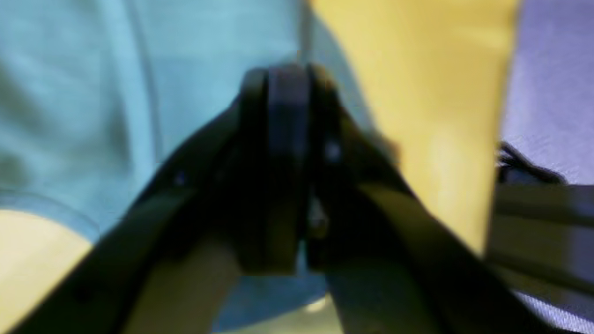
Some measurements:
If I'm looking through this camera, how far away is point x=46, y=108? A rough figure will do.
Its depth is about 0.15 m.

Quick sanity check: point x=361, y=260 more than 0.2 m out from the camera? Reply YES or NO.
NO

If you stretched a string from point x=46, y=108 straight to point x=361, y=260, how long would it be? A rough figure will do.
They're about 0.12 m apart.

How far does the camera sit from point x=52, y=143? A rough figure will do.
Around 0.15 m.

Is point x=379, y=185 more than 0.05 m from where the picture was taken? Reply YES or NO.
YES

Can you measure point x=52, y=143 to point x=430, y=158? A rough figure will do.
Around 0.12 m, point to point.

From the camera, how far is point x=252, y=328? A rough figure will do.
That's 0.15 m.

i need the depth for point x=471, y=191
A rough figure will do.
Close to 0.17 m.

